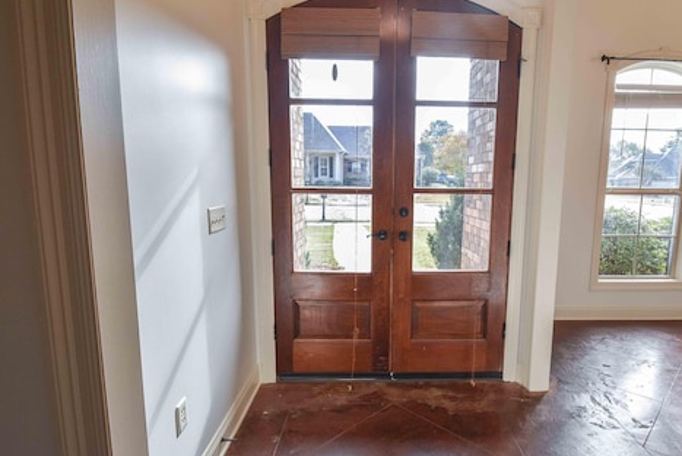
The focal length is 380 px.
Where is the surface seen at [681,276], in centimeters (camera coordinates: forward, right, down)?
(317, 316, 45)

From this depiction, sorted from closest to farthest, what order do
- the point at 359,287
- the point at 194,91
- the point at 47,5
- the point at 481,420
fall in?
the point at 47,5 → the point at 194,91 → the point at 481,420 → the point at 359,287

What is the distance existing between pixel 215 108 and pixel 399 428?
6.18ft

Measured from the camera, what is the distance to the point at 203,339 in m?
1.78

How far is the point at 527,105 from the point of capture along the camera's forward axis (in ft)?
6.96

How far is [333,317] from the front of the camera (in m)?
2.46

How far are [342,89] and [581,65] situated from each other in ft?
7.23

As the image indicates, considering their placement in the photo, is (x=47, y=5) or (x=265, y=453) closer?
(x=47, y=5)

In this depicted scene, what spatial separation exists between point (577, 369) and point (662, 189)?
1953mm

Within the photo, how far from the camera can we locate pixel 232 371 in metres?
2.14

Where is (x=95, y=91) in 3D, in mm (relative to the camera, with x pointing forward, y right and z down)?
(706, -426, -242)

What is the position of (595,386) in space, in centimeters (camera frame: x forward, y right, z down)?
(230, 165, 103)

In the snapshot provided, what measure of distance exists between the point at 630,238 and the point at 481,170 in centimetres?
211

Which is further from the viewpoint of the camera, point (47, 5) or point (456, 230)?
point (456, 230)

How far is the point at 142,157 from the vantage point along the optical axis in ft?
4.20

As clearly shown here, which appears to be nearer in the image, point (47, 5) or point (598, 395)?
point (47, 5)

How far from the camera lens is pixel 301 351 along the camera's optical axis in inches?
98.5

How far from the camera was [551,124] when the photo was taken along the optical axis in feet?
6.55

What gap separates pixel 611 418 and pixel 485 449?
83 centimetres

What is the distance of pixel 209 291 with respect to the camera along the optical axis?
72.2 inches

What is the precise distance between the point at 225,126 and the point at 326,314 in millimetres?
1280

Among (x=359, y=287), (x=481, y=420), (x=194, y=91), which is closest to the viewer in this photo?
(x=194, y=91)

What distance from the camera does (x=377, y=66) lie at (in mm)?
2190
